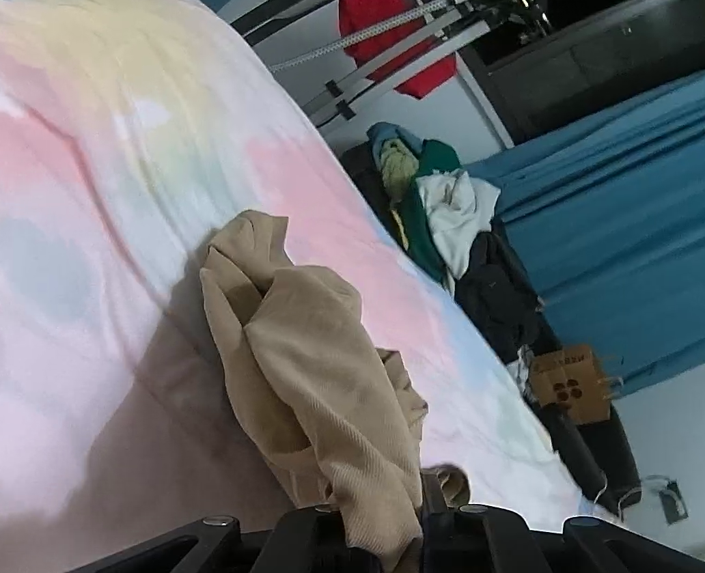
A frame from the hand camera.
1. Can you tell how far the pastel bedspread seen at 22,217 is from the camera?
264 millimetres
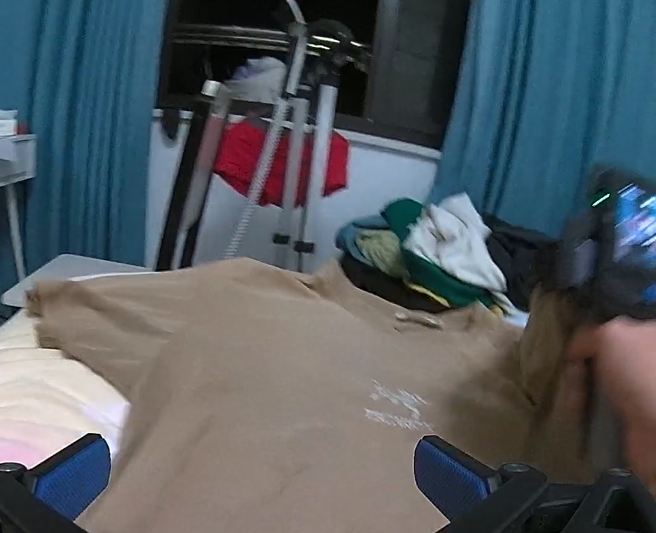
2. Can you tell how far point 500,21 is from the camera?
1528 millimetres
